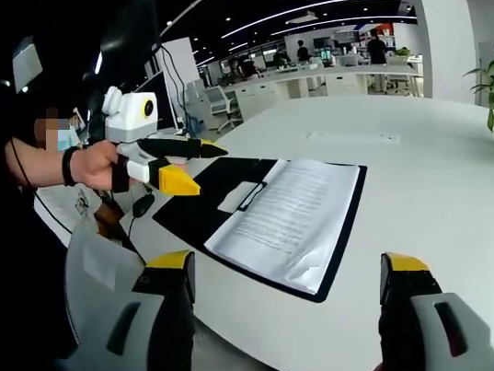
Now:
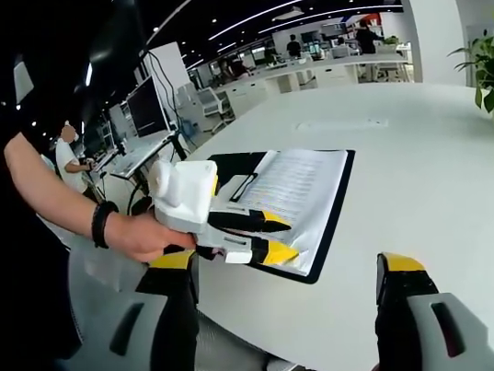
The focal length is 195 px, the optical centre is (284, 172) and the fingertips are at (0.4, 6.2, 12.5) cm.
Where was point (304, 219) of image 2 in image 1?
[314, 233]
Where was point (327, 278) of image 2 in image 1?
[334, 297]
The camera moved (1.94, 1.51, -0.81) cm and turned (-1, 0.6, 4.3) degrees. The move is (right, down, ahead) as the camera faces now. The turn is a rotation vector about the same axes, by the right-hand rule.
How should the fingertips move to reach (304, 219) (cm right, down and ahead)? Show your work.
In image 1: (314, 233)
Lens distortion: too large to triangulate
Depth by eye ≈ 30.1 cm
Right of the camera = (x - centre x) × depth / focal length = (304 - 284) × 30.1 / 195 = 3.1 cm
Down from the camera = (y - centre y) × depth / focal length = (219 - 172) × 30.1 / 195 = 7.3 cm
From the fingertips = (right, down, depth) - fingertips = (3.1, 7.3, 30.1) - (0.4, 6.2, 12.5) = (2.7, 1.1, 17.6) cm
Between the fingers? no
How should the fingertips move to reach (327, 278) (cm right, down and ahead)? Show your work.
In image 1: (334, 297)
Lens distortion: too large to triangulate
Depth by eye ≈ 21.6 cm
Right of the camera ≈ 5.3 cm
Down from the camera ≈ 13.4 cm
From the fingertips = (right, down, depth) - fingertips = (5.3, 13.4, 21.6) - (0.4, 6.2, 12.5) = (4.9, 7.2, 9.1) cm
Between the fingers? no
